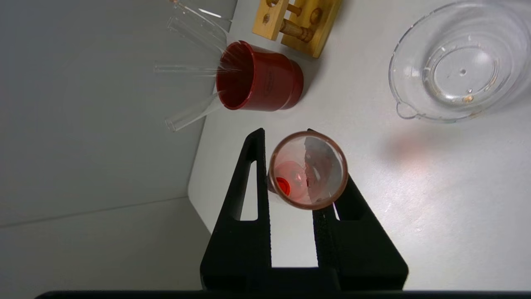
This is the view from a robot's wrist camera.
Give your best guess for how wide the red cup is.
73 millimetres
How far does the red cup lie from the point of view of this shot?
305 millimetres
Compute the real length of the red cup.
113 millimetres
